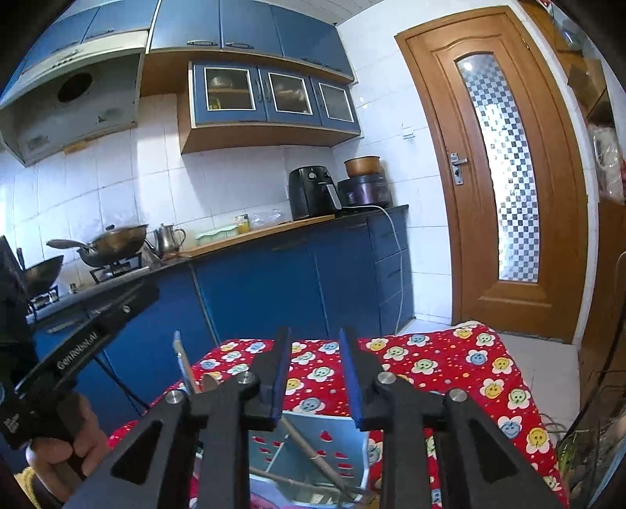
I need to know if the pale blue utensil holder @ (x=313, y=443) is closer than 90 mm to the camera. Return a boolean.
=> False
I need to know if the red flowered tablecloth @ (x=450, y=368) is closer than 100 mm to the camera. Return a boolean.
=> False
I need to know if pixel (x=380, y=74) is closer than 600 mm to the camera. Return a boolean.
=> False
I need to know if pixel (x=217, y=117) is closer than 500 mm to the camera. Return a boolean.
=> False
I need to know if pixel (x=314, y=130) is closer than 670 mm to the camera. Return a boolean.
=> False
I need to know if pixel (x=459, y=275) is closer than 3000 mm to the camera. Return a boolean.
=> True
